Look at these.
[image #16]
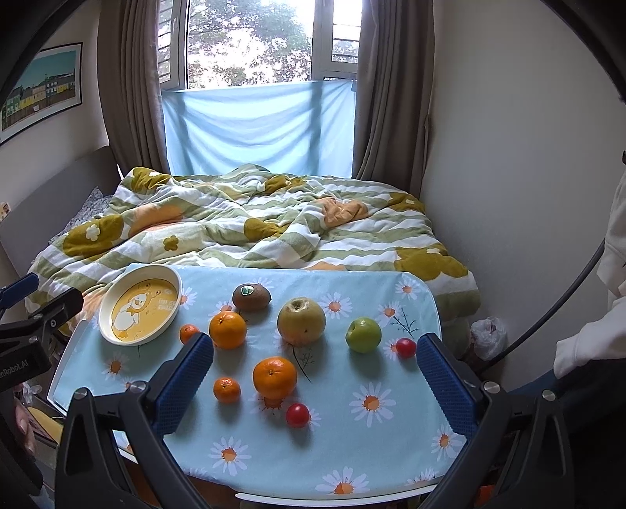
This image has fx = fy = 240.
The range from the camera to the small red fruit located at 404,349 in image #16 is 33.4 centimetres.
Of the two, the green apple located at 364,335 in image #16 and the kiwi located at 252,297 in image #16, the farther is the kiwi.
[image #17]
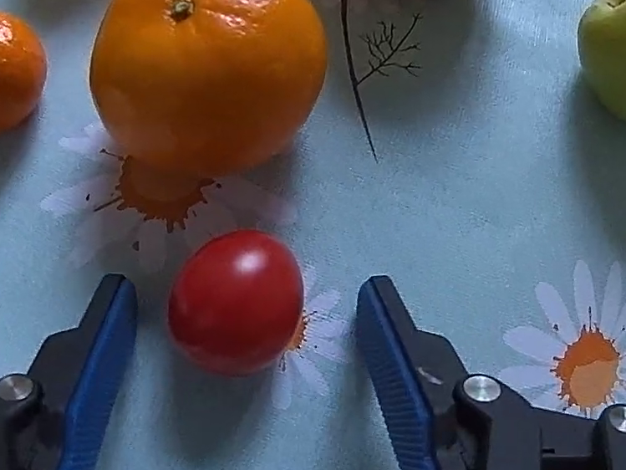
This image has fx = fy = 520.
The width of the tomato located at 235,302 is 2.9 centimetres.
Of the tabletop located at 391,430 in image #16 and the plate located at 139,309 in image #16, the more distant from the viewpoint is the plate.
